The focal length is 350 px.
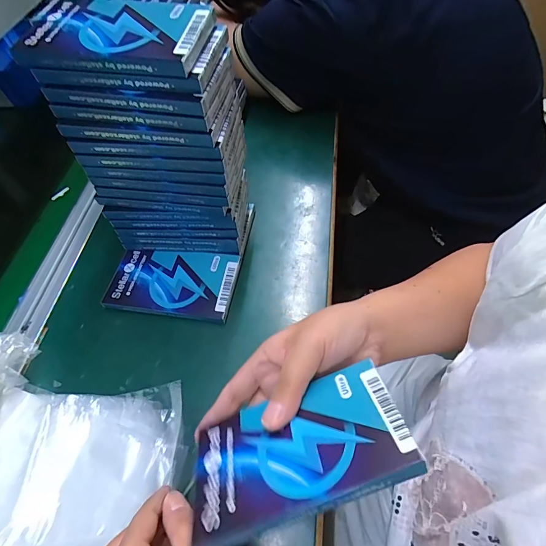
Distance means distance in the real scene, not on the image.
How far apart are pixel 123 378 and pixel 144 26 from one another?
0.969 feet

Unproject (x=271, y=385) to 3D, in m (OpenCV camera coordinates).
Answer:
(-0.001, 0.083, 0.260)

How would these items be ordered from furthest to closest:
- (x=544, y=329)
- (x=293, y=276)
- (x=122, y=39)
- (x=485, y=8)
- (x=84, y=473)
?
(x=485, y=8) → (x=293, y=276) → (x=84, y=473) → (x=122, y=39) → (x=544, y=329)

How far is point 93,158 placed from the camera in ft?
1.016

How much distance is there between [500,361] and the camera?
0.698 ft

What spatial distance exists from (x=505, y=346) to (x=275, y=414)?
0.153 meters

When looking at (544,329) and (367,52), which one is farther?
(367,52)

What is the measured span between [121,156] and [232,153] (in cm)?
9.6

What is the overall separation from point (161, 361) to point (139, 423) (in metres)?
0.058

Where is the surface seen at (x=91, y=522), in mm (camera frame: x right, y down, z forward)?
(-137, 189, 269)

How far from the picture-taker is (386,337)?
0.272 meters

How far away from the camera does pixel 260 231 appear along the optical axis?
1.384 feet

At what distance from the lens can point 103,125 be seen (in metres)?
0.286

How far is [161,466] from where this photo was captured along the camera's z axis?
28.6cm

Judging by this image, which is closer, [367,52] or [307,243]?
[307,243]

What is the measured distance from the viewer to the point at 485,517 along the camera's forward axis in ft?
0.564

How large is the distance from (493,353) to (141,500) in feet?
0.922

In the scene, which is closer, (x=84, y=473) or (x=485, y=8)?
(x=84, y=473)

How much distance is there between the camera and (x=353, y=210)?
4.693ft

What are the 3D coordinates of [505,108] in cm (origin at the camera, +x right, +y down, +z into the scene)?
(37.0, -26.1, 54.7)

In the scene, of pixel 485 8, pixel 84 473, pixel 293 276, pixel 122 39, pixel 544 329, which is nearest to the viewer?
pixel 544 329

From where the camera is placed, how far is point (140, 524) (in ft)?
0.704

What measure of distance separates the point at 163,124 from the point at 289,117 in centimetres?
29.2
